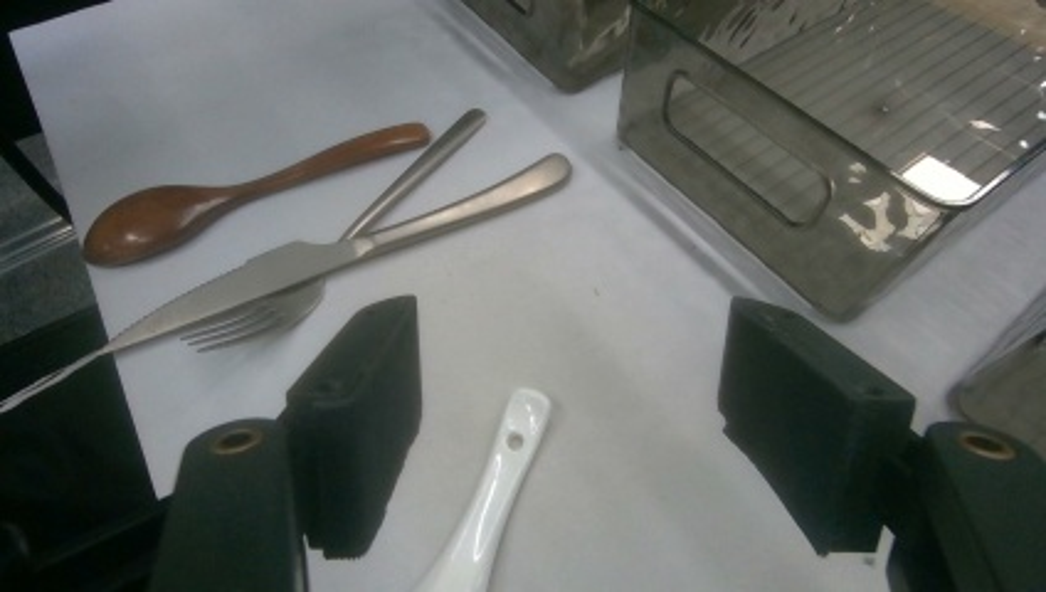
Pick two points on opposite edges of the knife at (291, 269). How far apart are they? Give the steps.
Physical size ≈ 22.9 cm
Edges: (107, 343), (565, 160)
Size in pixels = √((565 − 107)² + (343 − 160)²) = 493 px
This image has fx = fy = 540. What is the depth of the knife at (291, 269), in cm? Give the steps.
Distance from the camera = focal length × physical size ÷ size in pixels = 540 × 22.9 ÷ 493 = 25.1 cm
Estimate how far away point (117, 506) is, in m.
0.248
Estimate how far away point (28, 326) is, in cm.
105.9
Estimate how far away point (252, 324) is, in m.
0.237
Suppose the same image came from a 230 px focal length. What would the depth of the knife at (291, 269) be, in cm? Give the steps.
Distance from the camera = focal length × physical size ÷ size in pixels = 230 × 22.9 ÷ 493 = 10.7 cm
